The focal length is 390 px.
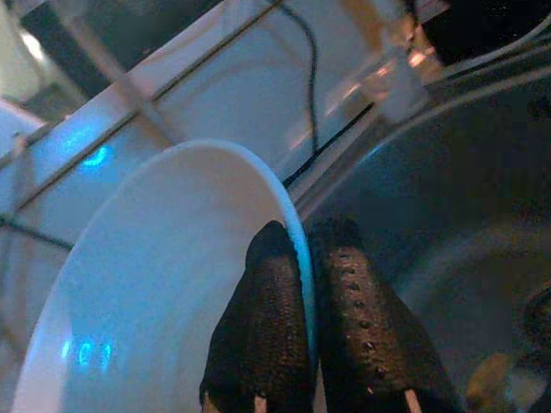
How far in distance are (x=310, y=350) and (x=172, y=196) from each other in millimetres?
112

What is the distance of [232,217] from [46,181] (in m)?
0.34

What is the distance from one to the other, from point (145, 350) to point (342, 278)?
0.14m

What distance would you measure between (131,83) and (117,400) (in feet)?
1.14

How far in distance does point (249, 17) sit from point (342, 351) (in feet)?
1.65

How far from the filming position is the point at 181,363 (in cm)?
16.9

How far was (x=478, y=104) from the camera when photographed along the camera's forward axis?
0.38m

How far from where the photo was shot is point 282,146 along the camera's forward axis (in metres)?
0.53

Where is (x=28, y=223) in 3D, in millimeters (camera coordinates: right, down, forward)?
(-257, 17, 394)

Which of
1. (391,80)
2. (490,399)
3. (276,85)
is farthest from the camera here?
(276,85)

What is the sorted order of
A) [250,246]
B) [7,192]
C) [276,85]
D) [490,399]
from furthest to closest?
[276,85]
[7,192]
[490,399]
[250,246]

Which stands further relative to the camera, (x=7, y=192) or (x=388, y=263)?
(x=388, y=263)

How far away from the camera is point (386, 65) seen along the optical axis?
1.460ft

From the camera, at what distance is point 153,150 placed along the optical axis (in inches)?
17.63

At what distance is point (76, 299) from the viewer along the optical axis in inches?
7.00

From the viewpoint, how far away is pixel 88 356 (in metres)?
0.17

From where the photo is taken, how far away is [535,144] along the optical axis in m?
0.36

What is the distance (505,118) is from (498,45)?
3.86 inches

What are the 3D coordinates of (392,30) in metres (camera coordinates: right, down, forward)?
(0.159, -0.240, 0.526)

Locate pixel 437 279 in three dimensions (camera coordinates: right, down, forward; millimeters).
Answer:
(192, 87, 453)

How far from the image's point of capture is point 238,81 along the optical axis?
1.628ft

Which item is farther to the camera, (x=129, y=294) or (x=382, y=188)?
(x=382, y=188)
